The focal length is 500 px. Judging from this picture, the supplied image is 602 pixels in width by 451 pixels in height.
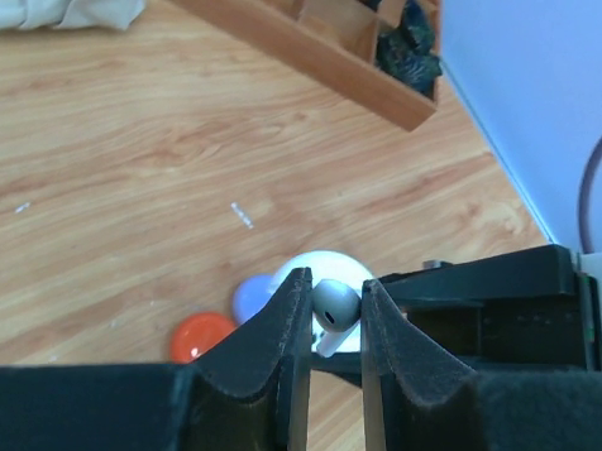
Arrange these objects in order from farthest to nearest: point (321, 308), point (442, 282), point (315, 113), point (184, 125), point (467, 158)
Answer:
point (467, 158), point (315, 113), point (184, 125), point (442, 282), point (321, 308)

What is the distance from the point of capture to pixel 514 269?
20.3cm

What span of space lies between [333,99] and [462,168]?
0.185 m

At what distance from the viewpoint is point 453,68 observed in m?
0.747

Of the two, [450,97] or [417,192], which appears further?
[450,97]

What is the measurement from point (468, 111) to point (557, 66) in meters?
0.131

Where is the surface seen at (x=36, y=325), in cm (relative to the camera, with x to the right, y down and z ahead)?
(-16.4, 6.2, 31.7)

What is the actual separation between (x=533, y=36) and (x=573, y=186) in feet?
0.701

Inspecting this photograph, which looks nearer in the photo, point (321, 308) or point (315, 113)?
point (321, 308)

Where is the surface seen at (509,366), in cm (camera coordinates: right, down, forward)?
(8.6, 5.9, 19.8)

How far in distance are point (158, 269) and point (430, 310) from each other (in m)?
0.205

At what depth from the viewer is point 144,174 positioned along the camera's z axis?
0.391 meters

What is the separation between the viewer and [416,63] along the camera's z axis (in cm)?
51.7

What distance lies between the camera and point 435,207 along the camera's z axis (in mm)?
537

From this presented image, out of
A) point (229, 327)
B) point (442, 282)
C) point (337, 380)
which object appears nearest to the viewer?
point (442, 282)

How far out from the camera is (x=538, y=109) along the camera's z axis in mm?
666

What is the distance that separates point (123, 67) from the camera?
0.421 meters

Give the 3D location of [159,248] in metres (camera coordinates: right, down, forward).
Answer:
(-0.103, 0.017, 0.374)

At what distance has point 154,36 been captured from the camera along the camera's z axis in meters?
0.449

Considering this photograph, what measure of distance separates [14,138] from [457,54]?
2.005 feet

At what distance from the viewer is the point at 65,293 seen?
13.06 inches

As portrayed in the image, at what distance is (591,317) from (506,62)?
1.912 ft

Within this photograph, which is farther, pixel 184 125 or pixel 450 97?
pixel 450 97
